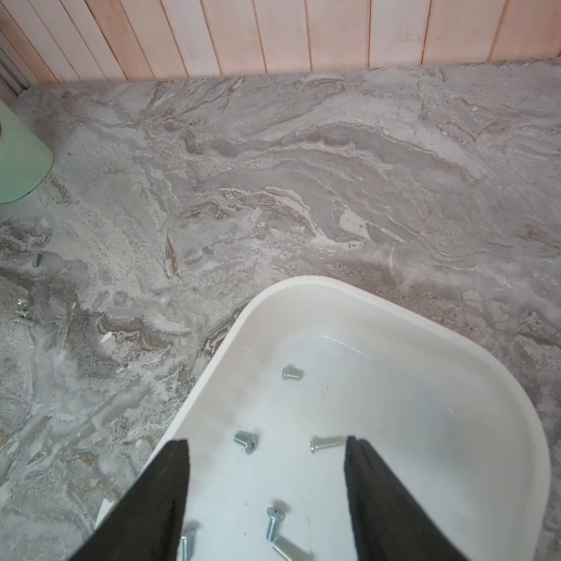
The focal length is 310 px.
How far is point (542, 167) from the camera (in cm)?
27.5
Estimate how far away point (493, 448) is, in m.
0.180
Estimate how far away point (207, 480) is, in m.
0.224
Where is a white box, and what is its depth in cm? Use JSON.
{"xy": [325, 283], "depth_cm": 20.2}
